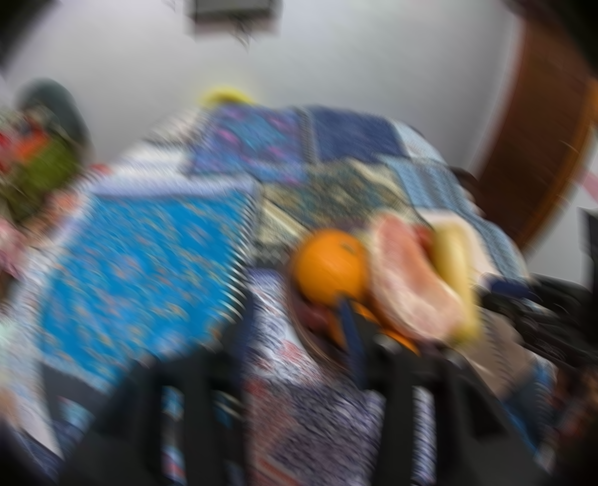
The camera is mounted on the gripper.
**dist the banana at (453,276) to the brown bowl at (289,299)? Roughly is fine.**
Approx. 137 mm.

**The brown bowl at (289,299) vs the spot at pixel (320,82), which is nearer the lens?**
The brown bowl at (289,299).

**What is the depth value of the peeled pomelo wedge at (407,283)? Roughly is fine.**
Approx. 136 mm.

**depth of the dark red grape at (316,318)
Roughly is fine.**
Approx. 159 mm.

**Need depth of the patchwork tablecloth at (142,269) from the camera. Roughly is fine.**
Approx. 187 mm.

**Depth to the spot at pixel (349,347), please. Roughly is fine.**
Approx. 90 mm.

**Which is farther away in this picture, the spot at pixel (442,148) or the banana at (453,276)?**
The spot at pixel (442,148).

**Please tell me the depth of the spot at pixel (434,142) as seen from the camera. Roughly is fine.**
Approx. 1425 mm.

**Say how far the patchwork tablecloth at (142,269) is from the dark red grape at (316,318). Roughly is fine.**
Approx. 171 mm.

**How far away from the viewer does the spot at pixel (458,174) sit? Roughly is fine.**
Approx. 1728 mm.

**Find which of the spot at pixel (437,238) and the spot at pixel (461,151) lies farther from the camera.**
The spot at pixel (461,151).

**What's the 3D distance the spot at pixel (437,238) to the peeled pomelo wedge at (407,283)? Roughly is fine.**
Approx. 70 mm.

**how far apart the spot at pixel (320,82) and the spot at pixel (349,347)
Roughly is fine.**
Approx. 1270 mm.

